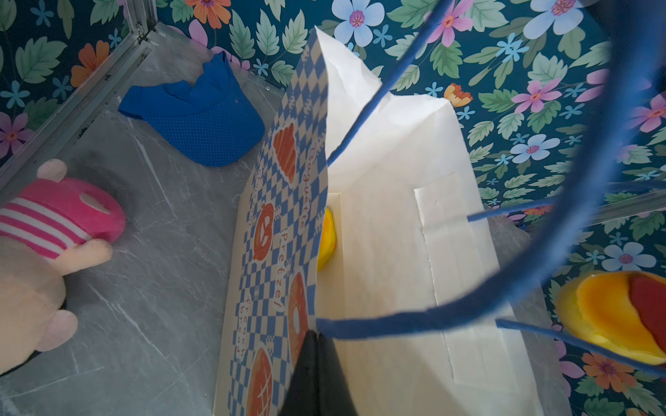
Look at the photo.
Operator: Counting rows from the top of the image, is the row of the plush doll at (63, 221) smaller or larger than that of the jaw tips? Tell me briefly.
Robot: The row number is smaller for the plush doll at (63, 221).
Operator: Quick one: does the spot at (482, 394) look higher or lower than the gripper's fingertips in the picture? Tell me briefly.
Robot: The spot at (482, 394) is lower in the picture.
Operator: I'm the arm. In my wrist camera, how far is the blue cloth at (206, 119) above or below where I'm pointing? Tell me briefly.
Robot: A correction of 1.6 in up.
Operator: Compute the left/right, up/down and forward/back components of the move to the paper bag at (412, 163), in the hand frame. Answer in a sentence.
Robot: I'd say 3.6 in right, 0.9 in up and 6.3 in forward.
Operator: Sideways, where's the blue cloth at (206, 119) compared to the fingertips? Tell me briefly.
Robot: 7.1 in left or so.
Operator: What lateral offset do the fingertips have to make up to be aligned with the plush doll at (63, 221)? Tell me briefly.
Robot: 10.0 in left, more or less.
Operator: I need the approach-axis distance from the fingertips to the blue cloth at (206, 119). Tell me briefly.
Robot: 13.3 in along the approach axis.
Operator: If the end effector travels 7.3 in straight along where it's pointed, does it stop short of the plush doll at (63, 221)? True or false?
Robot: False
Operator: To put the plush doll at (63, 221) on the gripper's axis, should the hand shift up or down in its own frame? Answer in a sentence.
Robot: In the tool frame, the vertical direction toward the plush doll at (63, 221) is down.
